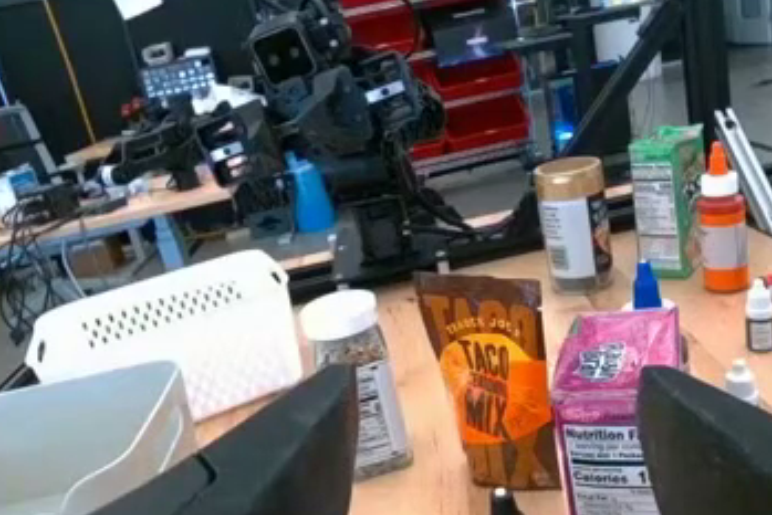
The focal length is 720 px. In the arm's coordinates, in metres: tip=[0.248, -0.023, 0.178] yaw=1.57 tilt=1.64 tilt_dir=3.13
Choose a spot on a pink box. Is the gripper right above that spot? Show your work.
Pink box: pixel (620, 341)
Going straight down, the gripper lands: below the picture
Offset right in the picture ≈ 0.051 m
Offset up in the picture ≈ 0.169 m
Picture right, in the arm's axes = (cos(yaw), sin(yaw)) = (cos(1.57), sin(1.57)) = (0.001, 1.000)
Picture up, in the arm's axes = (-sin(yaw), cos(yaw)) = (-1.000, 0.001)
Move = offset right × picture right + offset up × picture up = 0.051 × (0.001, 1.000) + 0.169 × (-1.000, 0.001) = (-0.169, 0.051) m
New position = tip + move = (0.248, -0.023) + (-0.169, 0.051) = (0.079, 0.028) m
Distance to move = √((-0.169)² + 0.051²) = 0.177 m
Lined up (within 0.02 m)? 0.177 ≥ 0.02, so no
